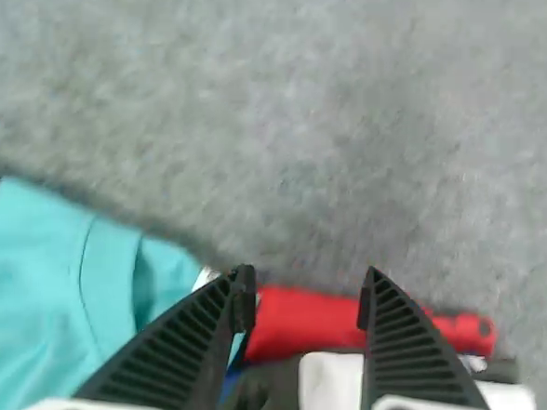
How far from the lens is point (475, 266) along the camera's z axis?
0.846ft

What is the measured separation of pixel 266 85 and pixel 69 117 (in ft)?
0.322

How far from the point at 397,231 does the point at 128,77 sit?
6.54 inches

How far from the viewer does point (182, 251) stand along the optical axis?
20.7cm

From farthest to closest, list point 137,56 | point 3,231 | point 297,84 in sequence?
point 297,84 > point 137,56 > point 3,231

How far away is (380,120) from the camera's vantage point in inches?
9.69

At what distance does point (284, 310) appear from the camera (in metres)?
0.195

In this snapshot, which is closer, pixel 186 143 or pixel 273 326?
pixel 273 326

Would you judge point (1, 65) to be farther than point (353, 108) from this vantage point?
No

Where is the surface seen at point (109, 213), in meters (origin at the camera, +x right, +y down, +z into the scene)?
(-0.077, 0.004, 0.199)

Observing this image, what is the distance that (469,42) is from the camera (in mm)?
271

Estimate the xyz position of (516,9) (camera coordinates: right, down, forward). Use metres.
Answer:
(0.168, -0.135, 0.287)

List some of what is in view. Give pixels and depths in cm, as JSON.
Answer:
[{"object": "bench", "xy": [351, 109], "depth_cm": 24.1}]

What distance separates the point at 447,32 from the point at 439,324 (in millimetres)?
182

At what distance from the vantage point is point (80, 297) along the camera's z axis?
0.192 m

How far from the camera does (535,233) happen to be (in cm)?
27.4

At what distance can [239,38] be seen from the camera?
22.5cm

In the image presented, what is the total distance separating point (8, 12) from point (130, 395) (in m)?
0.193
